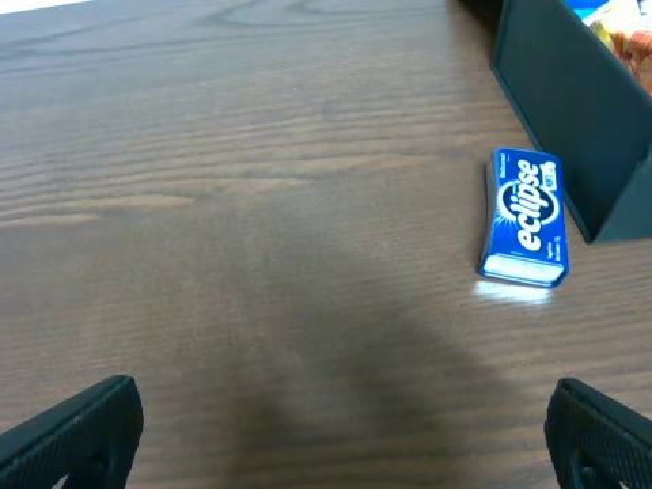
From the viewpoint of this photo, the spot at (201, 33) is 42.3 centimeters away.
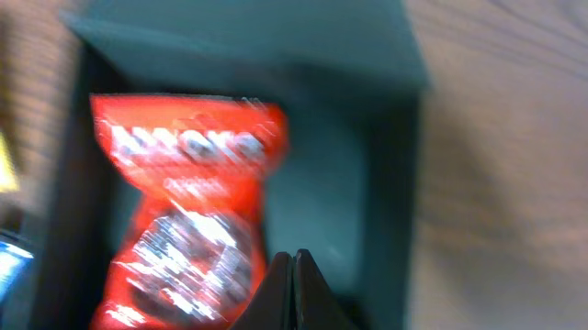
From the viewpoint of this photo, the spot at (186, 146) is 18.8 centimeters away.
